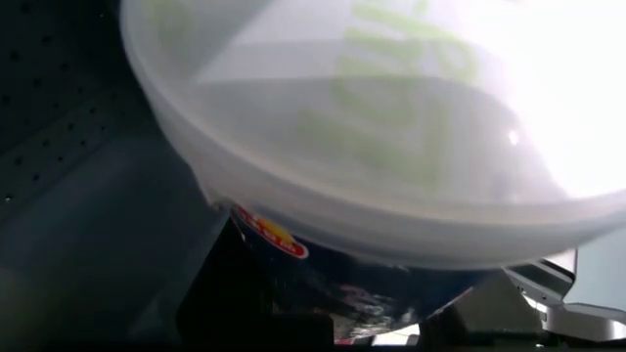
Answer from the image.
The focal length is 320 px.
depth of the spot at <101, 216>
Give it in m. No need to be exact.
approximately 0.29m
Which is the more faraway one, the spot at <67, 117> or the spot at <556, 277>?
the spot at <556, 277>
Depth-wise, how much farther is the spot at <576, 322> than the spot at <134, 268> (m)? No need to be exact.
approximately 0.12m
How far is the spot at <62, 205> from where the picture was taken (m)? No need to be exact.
approximately 0.29m
